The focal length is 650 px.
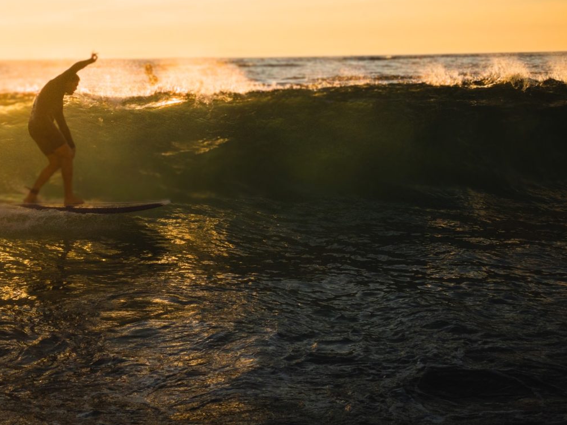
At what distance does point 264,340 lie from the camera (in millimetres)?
5991

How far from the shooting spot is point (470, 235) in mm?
10078

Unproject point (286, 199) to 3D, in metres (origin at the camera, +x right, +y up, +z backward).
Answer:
(0.06, 0.27, -12.88)

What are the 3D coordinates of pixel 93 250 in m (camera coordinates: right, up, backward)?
(-2.67, -0.53, -9.23)

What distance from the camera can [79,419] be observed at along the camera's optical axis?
4.56 metres

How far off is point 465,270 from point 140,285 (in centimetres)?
398

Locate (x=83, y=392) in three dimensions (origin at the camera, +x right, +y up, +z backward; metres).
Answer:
(-1.50, -1.35, -4.97)

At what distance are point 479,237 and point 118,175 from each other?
26.5 ft

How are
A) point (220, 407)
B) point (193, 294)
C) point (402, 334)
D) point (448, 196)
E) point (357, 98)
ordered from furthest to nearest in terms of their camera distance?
point (357, 98)
point (448, 196)
point (193, 294)
point (402, 334)
point (220, 407)

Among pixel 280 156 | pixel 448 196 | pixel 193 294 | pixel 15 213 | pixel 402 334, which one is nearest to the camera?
pixel 402 334

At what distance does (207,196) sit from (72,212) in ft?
10.0

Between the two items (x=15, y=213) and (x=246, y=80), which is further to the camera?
(x=246, y=80)

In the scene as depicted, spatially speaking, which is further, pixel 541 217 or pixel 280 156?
pixel 280 156

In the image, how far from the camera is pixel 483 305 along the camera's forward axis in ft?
22.5

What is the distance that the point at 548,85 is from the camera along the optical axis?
68.9ft

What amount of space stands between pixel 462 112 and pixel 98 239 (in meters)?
11.8

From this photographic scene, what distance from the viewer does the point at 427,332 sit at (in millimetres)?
6115

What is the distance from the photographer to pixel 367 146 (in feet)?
52.0

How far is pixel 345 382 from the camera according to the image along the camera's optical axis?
16.8 ft

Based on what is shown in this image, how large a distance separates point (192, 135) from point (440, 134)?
6.35 meters

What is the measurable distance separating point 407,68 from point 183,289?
5063cm

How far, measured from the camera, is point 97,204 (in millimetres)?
10937

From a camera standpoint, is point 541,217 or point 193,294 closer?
point 193,294
